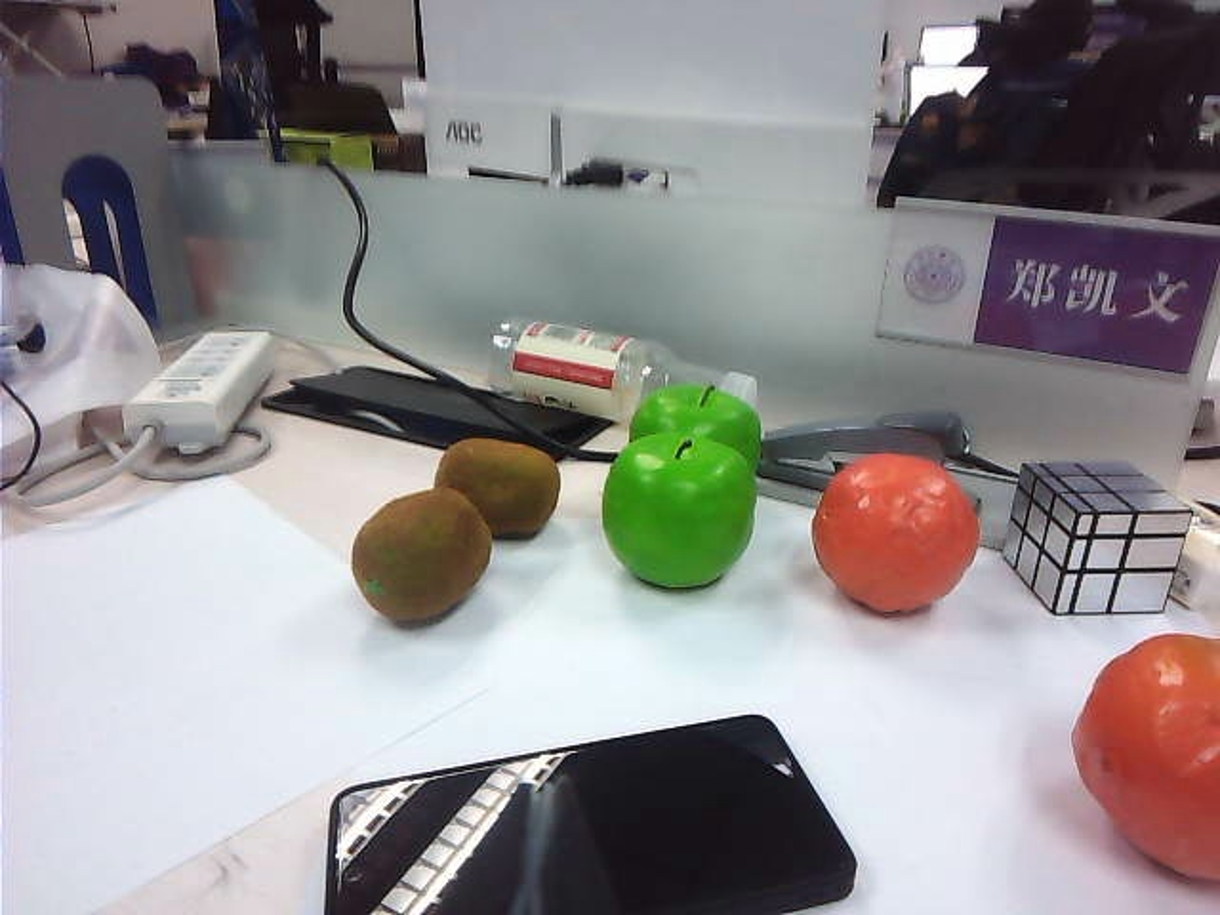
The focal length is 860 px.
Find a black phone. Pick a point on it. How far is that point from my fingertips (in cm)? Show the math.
Where the fingertips would meet: at (539, 792), depth ~ 9.6 cm
Black phone: at (593, 830), depth ~ 29.4 cm
Ahead = object depth - fingertip depth = 29.4 - 9.6 = 19.8 cm
Right of the fingertips ~ 0.0 cm
Down from the fingertips ~ 9.0 cm
Straight-line distance = sqrt(ahead**2 + right**2 + down**2) = sqrt(19.8**2 + 0.0**2 + 9.0**2) = 21.7 cm
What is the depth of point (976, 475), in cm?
52.8
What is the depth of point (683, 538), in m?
0.42
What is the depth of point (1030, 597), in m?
0.45
